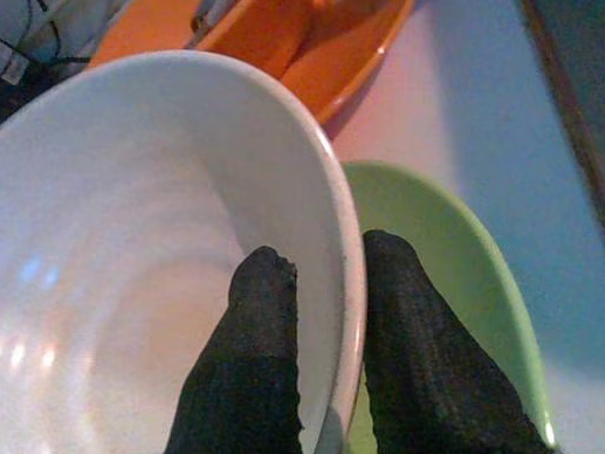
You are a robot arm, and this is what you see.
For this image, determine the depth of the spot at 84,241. Roughly 16.3 centimetres.
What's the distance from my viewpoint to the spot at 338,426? It's roughly 6.9 centimetres from the lens.
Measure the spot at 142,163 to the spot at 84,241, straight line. 3.5 centimetres or so.
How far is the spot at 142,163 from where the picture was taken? That's 15.6 centimetres.
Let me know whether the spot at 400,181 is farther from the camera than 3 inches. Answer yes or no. Yes
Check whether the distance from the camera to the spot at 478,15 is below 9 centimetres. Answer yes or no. No
